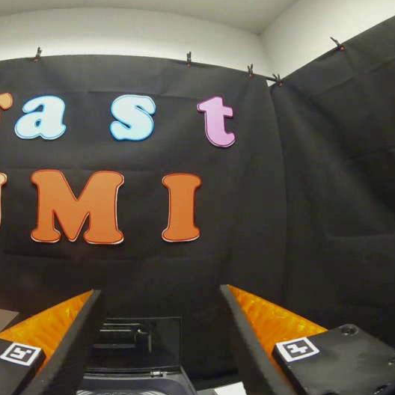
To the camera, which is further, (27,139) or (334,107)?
(334,107)

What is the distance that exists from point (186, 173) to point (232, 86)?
66.9 cm

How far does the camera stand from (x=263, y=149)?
3.955 feet

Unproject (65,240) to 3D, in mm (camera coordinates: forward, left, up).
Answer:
(822, 504, -200)

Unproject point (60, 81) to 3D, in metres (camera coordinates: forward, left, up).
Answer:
(0.874, 0.625, 0.629)

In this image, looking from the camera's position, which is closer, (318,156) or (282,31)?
(318,156)

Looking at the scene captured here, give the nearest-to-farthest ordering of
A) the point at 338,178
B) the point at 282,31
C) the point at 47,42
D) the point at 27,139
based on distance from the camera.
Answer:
the point at 27,139, the point at 338,178, the point at 47,42, the point at 282,31

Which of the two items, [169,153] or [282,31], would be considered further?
[282,31]

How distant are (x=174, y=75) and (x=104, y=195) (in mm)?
789

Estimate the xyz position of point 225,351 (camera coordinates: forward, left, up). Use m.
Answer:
(1.033, -0.192, -0.948)

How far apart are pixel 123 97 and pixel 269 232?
101.6 centimetres

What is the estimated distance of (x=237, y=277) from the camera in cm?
107.8

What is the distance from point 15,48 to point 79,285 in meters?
1.90

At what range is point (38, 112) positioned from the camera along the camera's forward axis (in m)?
0.82

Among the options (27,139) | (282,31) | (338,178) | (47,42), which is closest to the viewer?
(27,139)

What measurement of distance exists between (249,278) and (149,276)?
19.27 inches

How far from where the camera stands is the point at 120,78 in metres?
0.98

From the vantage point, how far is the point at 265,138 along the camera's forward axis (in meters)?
1.22

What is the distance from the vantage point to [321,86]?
1.05 meters

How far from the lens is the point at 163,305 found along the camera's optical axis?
94.3 centimetres

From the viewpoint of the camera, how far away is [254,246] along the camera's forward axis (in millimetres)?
1119

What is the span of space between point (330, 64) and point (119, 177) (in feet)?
4.29

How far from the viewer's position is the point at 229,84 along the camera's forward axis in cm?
120.2
